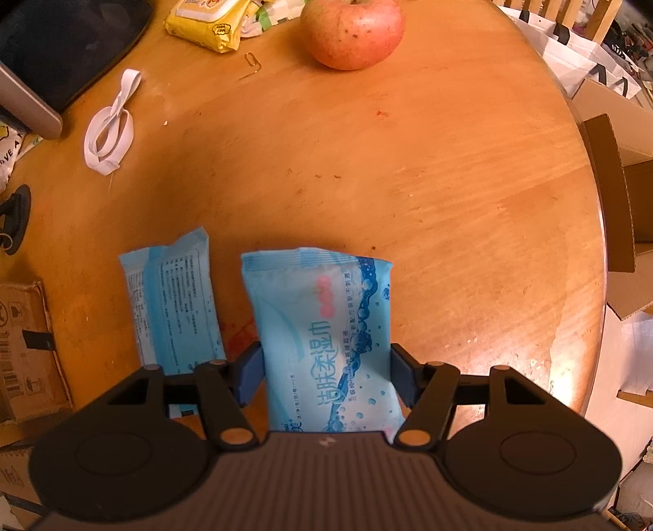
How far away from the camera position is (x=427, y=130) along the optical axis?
194 mm

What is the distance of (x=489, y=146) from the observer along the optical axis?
0.623 ft

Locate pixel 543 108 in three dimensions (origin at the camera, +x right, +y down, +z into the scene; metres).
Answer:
(0.196, -0.150, 0.188)

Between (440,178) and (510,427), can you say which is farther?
(440,178)

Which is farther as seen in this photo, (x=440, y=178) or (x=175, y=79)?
(x=175, y=79)

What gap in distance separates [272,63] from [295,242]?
159 millimetres

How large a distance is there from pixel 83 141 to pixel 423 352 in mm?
375

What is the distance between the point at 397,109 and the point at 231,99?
0.131m

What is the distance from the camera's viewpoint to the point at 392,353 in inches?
4.99

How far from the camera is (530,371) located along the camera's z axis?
17.8cm

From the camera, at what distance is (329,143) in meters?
0.198

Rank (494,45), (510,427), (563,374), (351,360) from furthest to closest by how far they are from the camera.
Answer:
(494,45), (563,374), (351,360), (510,427)

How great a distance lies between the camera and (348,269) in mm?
133

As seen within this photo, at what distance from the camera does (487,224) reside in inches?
7.36

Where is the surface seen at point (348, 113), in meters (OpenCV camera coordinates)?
(0.017, -0.119, 0.199)

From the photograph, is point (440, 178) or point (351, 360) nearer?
point (351, 360)

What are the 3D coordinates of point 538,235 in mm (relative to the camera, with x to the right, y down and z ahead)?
(158, -30, 183)

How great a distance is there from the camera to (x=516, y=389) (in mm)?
74

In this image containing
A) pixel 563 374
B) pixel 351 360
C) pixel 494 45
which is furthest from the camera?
pixel 494 45

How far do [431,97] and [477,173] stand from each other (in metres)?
0.070

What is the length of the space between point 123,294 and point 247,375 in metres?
0.166

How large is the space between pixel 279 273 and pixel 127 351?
16.5 cm

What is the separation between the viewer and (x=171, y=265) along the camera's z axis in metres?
0.181
